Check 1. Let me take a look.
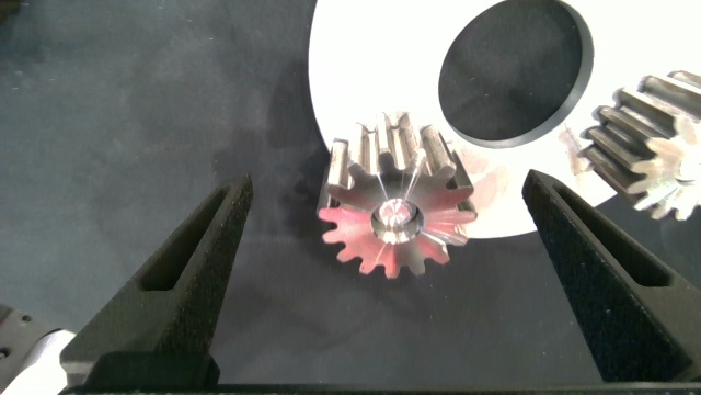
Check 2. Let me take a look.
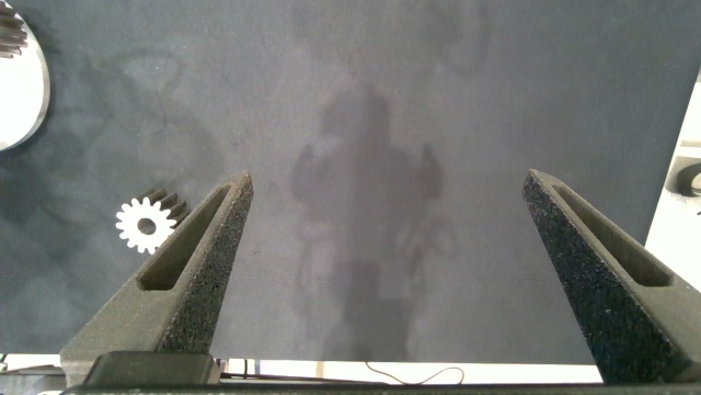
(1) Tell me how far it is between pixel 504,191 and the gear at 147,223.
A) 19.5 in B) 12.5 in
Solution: B
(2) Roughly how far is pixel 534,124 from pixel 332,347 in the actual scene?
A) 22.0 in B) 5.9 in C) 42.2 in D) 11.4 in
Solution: D
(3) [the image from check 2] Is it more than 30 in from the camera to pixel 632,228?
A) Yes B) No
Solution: B
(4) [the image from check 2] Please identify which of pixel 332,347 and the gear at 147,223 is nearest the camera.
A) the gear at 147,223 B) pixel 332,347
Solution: A
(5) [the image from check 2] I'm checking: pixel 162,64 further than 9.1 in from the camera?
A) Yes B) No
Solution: A
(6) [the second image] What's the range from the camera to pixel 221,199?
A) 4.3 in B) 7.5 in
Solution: A
